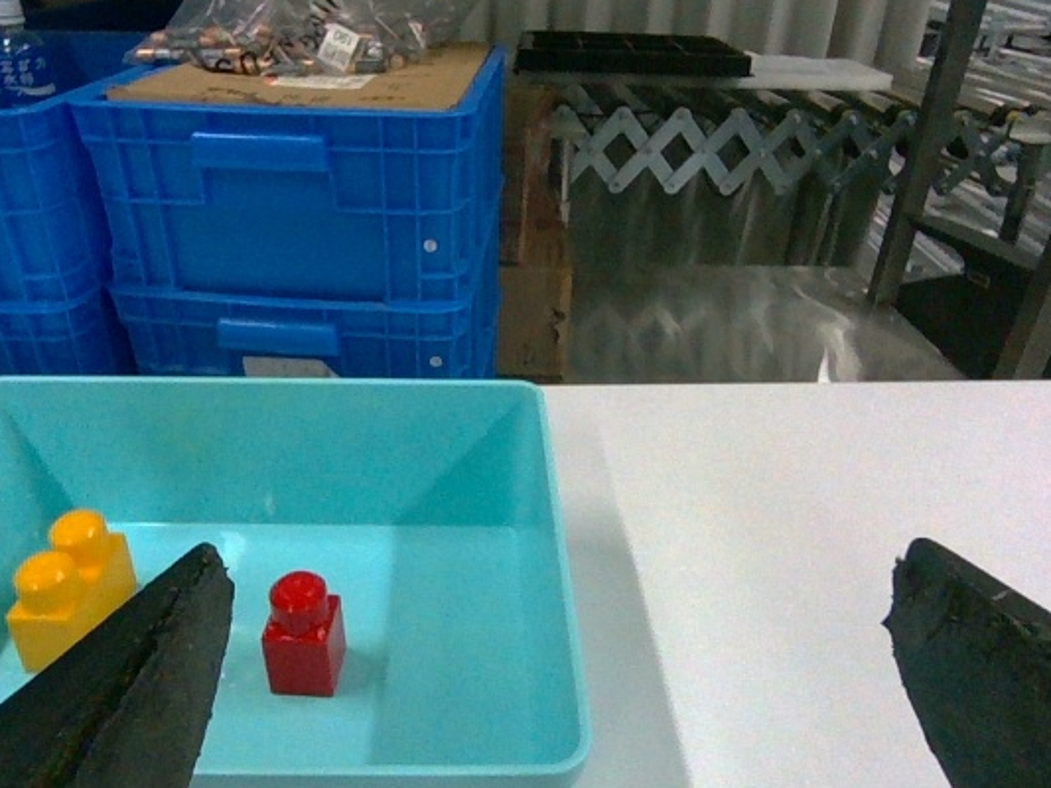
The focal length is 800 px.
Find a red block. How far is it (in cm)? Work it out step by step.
Location: (302, 639)
Edges: (303, 572), (303, 694)
Apparent size = 694 − 572 = 122 px
Actual size ≈ 5.9 cm
Distance from the camera = focal length × actual size ÷ apparent size = 800 × 5.9 ÷ 122 = 38.7 cm
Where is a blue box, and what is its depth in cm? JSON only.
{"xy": [409, 491], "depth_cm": 47.0}
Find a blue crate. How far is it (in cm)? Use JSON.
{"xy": [227, 199], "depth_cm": 62.7}
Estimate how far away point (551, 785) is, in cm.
24.2
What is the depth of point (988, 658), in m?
0.083
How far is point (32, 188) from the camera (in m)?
0.601
